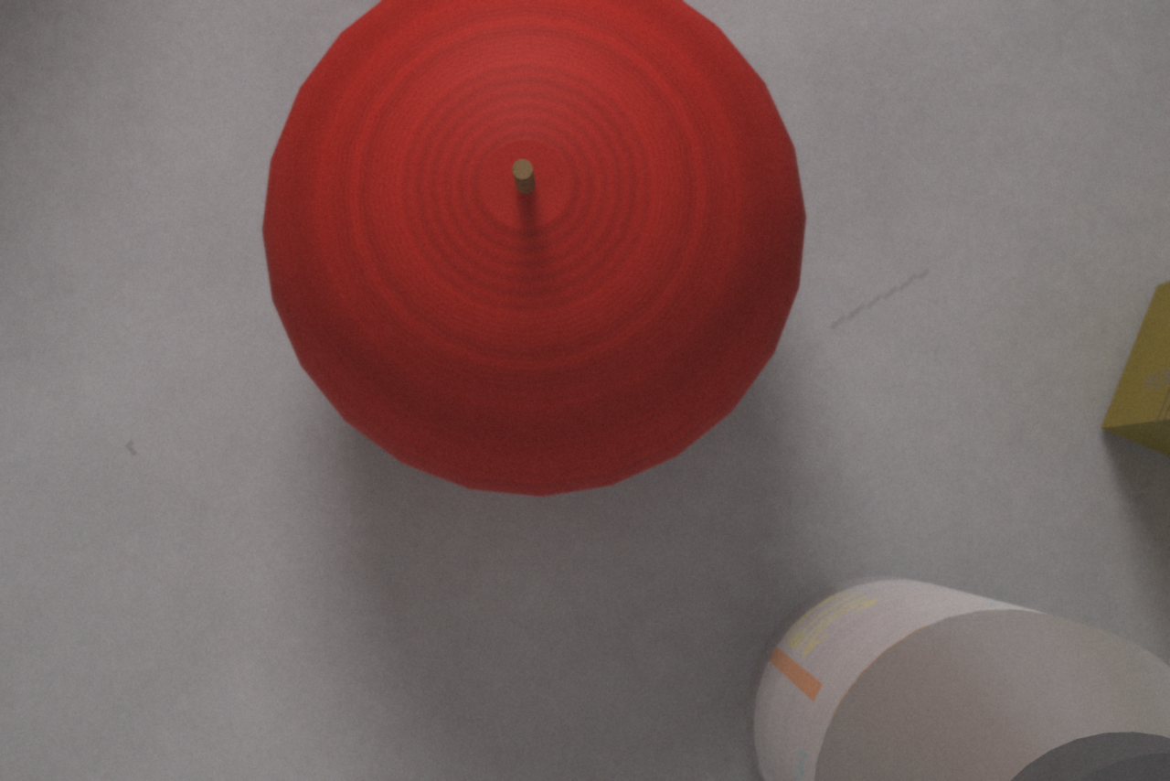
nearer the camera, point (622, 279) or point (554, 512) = point (622, 279)
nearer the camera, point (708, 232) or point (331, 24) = point (708, 232)
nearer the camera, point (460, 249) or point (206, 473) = point (460, 249)
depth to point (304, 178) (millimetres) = 232
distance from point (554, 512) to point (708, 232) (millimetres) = 80
